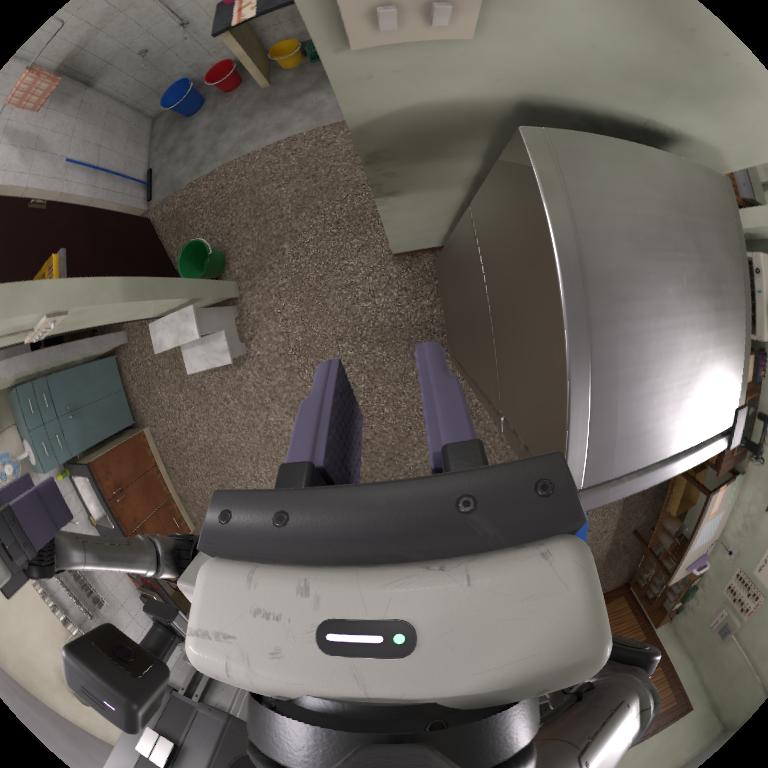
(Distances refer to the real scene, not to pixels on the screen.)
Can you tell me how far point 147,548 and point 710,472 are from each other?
3586 millimetres

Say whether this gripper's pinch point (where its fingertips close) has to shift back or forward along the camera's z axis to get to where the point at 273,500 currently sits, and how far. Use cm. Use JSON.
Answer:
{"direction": "back", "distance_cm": 6.3}

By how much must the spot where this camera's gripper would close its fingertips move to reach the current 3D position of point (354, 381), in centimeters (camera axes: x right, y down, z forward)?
(-18.7, -1.6, 174.7)

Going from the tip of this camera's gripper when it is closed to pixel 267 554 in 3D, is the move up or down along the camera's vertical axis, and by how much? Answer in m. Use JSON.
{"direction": "down", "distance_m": 0.039}

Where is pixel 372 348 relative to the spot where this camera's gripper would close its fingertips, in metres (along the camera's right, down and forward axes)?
(-0.071, -0.217, 1.683)

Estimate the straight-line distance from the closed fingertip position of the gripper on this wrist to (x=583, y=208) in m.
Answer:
0.372

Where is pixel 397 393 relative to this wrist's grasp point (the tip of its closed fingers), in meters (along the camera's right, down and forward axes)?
(0.084, 0.060, 1.745)

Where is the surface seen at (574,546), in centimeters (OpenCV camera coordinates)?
(3.8, 3.2, 4.4)

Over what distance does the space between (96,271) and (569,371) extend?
6.719 feet

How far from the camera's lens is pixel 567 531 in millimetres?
49

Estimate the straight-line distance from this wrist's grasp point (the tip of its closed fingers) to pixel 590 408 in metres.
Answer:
0.359

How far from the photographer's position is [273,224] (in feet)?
5.414

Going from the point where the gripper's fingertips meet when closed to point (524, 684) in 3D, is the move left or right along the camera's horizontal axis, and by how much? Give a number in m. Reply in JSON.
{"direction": "right", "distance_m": 0.023}

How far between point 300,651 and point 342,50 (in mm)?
430

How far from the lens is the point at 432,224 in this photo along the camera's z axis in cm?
104.5

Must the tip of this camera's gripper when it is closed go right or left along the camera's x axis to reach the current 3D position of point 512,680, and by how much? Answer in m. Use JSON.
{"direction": "right", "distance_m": 0.021}

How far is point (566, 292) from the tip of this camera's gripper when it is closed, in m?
0.309

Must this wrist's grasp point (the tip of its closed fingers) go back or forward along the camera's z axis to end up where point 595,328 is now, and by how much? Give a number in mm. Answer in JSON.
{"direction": "forward", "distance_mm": 186}

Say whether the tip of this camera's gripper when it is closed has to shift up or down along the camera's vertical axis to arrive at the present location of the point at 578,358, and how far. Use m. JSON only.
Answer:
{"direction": "up", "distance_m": 0.033}

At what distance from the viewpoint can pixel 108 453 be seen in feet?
5.354
